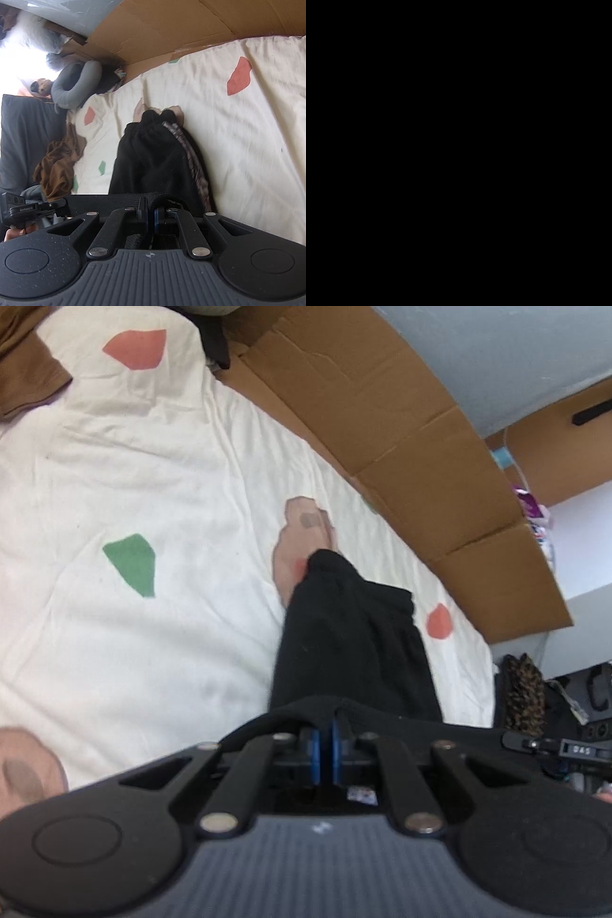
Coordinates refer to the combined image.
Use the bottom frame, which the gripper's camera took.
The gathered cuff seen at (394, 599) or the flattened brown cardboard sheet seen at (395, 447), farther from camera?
the flattened brown cardboard sheet
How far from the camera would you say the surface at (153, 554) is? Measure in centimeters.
26.8 cm
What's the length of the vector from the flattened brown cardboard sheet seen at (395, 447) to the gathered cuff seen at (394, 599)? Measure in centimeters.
30.4 cm
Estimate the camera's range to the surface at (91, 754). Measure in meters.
0.183 m
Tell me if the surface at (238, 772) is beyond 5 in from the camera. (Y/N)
N
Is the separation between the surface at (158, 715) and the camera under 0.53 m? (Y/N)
Y
